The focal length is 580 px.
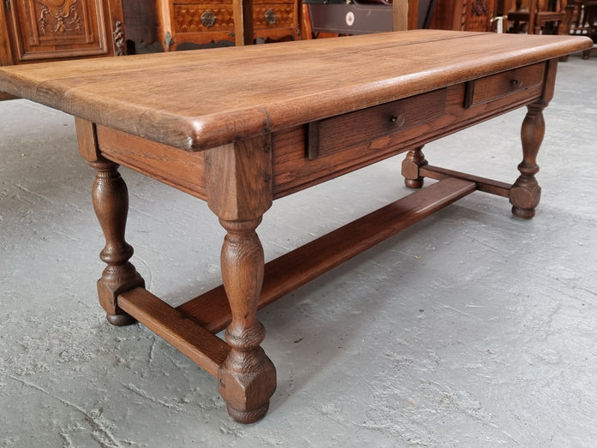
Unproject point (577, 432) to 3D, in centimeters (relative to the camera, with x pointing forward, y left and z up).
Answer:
(115, -55, -41)

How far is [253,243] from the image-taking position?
107 centimetres

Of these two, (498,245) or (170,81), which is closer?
(170,81)

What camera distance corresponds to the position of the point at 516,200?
2217mm

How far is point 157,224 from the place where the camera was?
216 centimetres

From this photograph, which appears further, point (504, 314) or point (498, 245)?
point (498, 245)

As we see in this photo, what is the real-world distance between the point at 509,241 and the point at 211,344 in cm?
123

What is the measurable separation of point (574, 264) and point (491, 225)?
0.37m

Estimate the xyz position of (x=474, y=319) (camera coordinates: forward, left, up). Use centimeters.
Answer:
(155, -47, -25)

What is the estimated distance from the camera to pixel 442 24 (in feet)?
17.3

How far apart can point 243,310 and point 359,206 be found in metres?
1.31

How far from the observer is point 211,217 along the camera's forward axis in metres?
2.22

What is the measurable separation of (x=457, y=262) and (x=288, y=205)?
77 cm

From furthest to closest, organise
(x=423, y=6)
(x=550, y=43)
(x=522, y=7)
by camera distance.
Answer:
(x=522, y=7)
(x=423, y=6)
(x=550, y=43)

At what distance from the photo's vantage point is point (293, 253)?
1.62 m

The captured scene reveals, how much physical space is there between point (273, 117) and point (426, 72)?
48 cm

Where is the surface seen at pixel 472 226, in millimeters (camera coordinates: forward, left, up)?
(2162, -651, -10)

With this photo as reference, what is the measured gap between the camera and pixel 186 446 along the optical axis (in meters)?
1.11

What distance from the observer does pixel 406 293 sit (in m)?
1.68

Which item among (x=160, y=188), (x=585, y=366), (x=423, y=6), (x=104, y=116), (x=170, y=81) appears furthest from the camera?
(x=423, y=6)

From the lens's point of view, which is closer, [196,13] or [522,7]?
[196,13]

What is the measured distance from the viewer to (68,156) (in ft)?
9.77

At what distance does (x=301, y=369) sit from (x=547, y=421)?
53 centimetres
